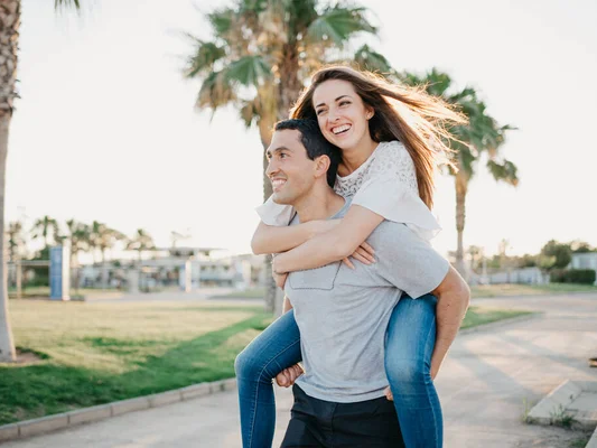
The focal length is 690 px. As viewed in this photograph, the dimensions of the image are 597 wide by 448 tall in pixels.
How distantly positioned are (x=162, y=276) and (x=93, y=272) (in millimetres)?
7177

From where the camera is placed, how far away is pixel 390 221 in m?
2.55

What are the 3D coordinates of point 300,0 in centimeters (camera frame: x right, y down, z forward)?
(6, -566, 1741)

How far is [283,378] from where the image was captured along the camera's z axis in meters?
2.89

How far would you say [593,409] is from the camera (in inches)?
283

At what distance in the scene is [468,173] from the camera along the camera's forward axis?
29197mm

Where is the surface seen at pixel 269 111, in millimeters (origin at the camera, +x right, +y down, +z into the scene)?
(-755, -2922, 17850)

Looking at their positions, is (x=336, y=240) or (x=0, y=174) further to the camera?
(x=0, y=174)

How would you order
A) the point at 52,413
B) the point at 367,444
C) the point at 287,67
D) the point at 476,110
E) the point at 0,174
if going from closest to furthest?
the point at 367,444
the point at 52,413
the point at 0,174
the point at 287,67
the point at 476,110

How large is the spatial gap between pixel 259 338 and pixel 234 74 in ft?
46.6

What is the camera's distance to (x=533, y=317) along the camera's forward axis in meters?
22.8

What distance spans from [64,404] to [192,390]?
1.87 metres

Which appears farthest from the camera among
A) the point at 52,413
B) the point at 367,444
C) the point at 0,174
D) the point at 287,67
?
the point at 287,67

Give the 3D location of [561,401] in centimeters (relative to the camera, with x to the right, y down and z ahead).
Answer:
(286, 193, 746)

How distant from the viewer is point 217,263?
7938cm

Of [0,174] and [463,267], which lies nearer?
[0,174]

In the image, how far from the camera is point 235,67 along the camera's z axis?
1657 cm

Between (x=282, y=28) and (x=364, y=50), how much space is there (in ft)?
7.98

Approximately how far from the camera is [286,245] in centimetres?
285

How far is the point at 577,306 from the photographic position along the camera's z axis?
96.1 ft

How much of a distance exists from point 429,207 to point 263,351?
922 millimetres

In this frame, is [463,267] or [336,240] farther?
[463,267]

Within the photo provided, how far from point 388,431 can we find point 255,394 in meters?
0.62
